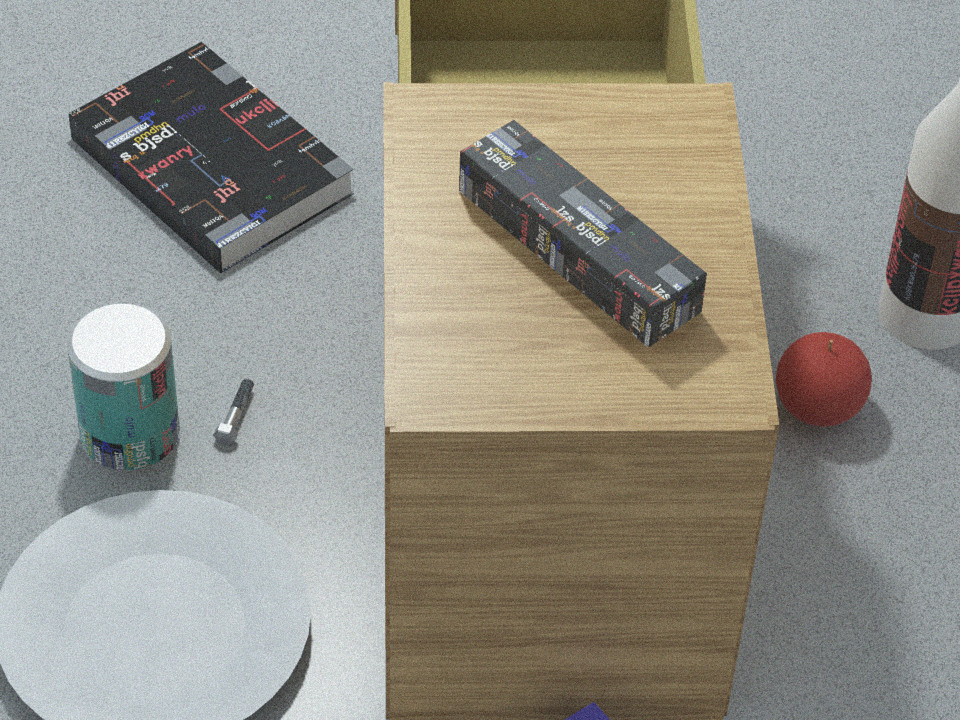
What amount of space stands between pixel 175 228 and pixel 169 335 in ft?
0.75

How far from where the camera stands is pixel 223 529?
5.969 feet

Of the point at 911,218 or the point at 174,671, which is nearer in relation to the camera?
the point at 174,671

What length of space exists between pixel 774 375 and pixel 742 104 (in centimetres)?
30.5

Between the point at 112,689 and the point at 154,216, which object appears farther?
the point at 154,216

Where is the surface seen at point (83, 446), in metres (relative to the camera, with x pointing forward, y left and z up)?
(1.873, 0.294, -0.064)

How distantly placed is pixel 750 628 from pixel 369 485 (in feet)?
0.98

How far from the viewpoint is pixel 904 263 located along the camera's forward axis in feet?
6.30

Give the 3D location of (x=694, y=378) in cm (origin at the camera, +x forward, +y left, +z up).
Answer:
(152.9, -13.0, -1.1)

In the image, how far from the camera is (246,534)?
5.955ft

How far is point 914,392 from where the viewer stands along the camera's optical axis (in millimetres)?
1940

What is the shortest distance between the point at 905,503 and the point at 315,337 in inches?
18.44

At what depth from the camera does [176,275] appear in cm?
200.0

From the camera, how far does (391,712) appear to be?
1.72 m

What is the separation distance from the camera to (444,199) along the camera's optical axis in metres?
1.62

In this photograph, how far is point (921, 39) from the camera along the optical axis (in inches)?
86.99

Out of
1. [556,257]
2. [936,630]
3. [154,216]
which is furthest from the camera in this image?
[154,216]
